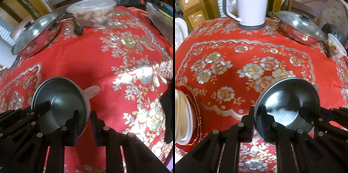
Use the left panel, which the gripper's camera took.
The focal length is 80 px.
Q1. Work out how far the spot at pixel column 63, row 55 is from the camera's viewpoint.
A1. 0.231 metres

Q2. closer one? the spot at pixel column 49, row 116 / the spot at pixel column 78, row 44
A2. the spot at pixel column 49, row 116

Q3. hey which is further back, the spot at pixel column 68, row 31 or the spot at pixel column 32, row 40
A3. the spot at pixel column 68, row 31

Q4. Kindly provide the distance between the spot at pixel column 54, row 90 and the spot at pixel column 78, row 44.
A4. 0.168 metres

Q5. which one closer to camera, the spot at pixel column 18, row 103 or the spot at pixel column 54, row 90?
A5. the spot at pixel column 54, row 90

